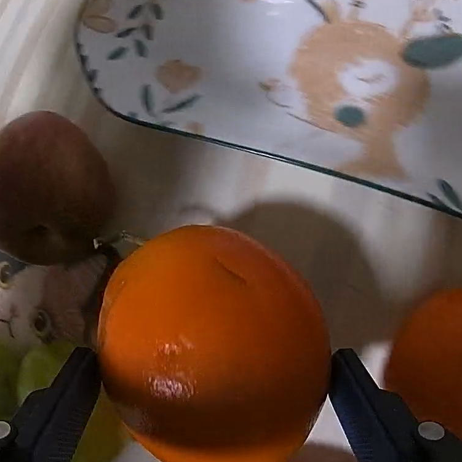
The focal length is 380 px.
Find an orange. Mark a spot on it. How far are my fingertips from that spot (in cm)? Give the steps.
Where the fingertips would meet: pixel (216, 359), depth ≈ 12.9 cm
Orange: pixel (213, 336), depth ≈ 8.9 cm
Forward = object depth - fingertip depth = 8.9 - 12.9 = -4.0 cm
Right of the fingertips ≈ -0.1 cm
Down from the fingertips ≈ -1.7 cm
Straight-line distance = √(forward² + right² + down²) = √((-4.0)² + (-0.1)² + (-1.7)²) = 4.3 cm
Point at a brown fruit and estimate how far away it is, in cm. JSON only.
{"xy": [42, 189], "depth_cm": 13.1}
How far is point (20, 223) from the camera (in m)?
0.134
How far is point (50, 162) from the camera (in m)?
0.132
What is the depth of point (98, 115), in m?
0.188
